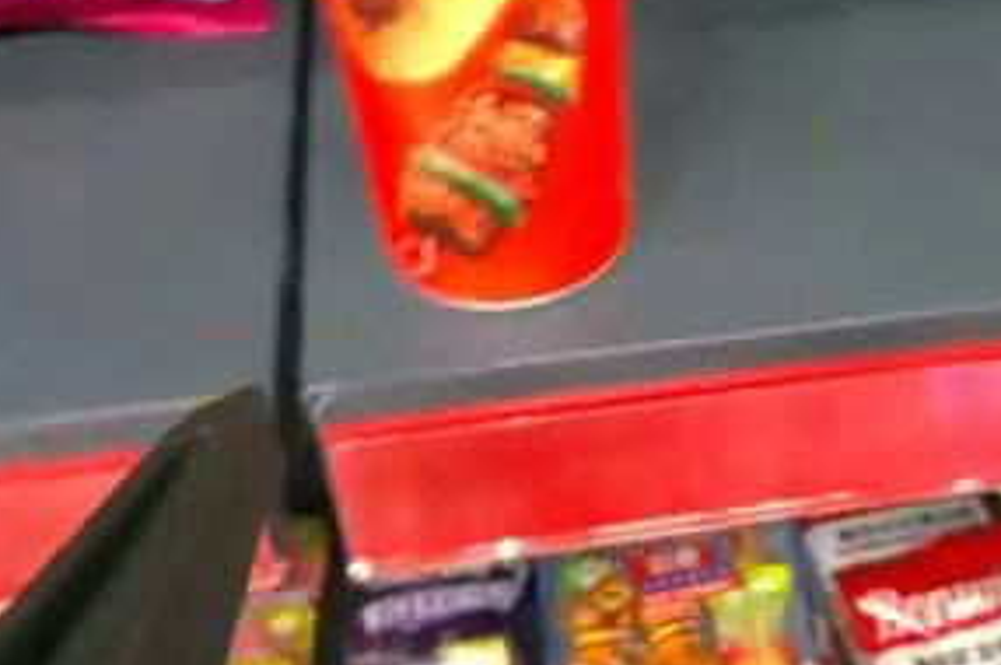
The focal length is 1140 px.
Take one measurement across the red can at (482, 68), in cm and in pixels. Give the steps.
Real span ~ 5.7 cm
Edge pixels: (349, 73), (621, 64)
Span in the image = sqrt((621 - 349)**2 + (73 - 64)**2) = 272 px
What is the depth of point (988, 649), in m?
0.637
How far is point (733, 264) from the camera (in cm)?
28.1
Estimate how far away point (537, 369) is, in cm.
25.9
